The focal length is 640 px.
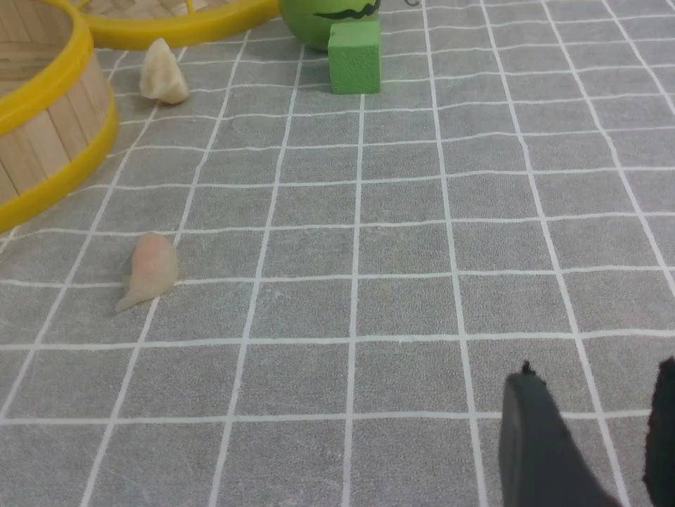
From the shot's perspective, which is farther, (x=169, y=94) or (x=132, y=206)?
(x=169, y=94)

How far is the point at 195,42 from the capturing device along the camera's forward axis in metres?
0.530

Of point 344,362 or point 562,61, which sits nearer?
point 344,362

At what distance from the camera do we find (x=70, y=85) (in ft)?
1.235

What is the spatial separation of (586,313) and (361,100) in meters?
0.226

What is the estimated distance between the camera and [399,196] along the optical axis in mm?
355

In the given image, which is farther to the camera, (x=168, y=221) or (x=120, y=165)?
(x=120, y=165)

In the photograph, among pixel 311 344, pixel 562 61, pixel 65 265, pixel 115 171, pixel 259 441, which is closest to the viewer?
pixel 259 441

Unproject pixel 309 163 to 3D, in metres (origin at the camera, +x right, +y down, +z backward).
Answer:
(-0.017, -0.054, -0.385)

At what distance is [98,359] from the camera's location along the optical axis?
0.937 feet

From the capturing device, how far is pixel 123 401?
0.877 feet

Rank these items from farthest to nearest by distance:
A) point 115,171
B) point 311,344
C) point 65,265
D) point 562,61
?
point 562,61, point 115,171, point 65,265, point 311,344

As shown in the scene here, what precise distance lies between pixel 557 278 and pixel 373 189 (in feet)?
0.381

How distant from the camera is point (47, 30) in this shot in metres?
0.468

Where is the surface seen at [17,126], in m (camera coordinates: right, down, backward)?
(-0.171, -0.068, -0.346)

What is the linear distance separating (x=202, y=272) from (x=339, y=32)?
210 millimetres

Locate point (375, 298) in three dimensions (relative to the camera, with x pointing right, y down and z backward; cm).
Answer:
(1.8, 2.1, -29.8)

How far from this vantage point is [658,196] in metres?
0.335

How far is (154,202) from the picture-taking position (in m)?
0.370

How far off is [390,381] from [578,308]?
0.302 feet

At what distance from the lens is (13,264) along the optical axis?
0.335m

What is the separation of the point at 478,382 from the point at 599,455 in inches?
2.02

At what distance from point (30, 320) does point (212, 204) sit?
0.369 feet
